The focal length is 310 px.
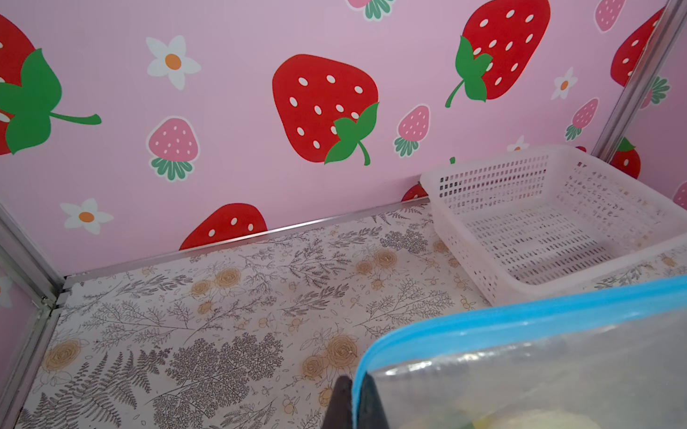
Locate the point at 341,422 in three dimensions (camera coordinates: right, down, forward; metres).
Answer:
(0.000, 0.044, 0.072)

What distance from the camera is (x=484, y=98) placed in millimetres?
606

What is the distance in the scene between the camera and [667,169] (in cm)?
67.5

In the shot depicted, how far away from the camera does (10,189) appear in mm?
453

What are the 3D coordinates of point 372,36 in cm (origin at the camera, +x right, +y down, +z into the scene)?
(4.6, -25.9, 48.4)

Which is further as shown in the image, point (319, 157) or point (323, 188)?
point (323, 188)

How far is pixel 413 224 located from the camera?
2.000 ft

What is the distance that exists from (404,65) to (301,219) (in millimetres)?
328

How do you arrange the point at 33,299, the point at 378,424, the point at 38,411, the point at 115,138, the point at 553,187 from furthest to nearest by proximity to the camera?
the point at 553,187 > the point at 33,299 > the point at 115,138 > the point at 38,411 > the point at 378,424

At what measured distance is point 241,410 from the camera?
37.6cm

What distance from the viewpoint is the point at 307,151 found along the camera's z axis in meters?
0.559

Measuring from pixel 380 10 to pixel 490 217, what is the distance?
40.3 centimetres

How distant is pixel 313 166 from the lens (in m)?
0.579

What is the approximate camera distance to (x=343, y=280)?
510mm

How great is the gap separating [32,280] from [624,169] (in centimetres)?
122.7

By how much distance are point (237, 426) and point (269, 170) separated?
0.356 meters

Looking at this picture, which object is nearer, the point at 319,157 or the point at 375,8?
the point at 375,8

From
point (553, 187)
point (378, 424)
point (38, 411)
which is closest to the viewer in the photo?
point (378, 424)

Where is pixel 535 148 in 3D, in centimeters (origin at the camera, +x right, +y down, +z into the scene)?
(38.1, -12.1, 60.4)

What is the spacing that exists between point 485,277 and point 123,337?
507mm

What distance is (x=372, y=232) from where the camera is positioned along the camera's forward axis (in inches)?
23.36

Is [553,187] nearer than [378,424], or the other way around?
[378,424]

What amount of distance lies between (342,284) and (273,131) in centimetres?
25.9
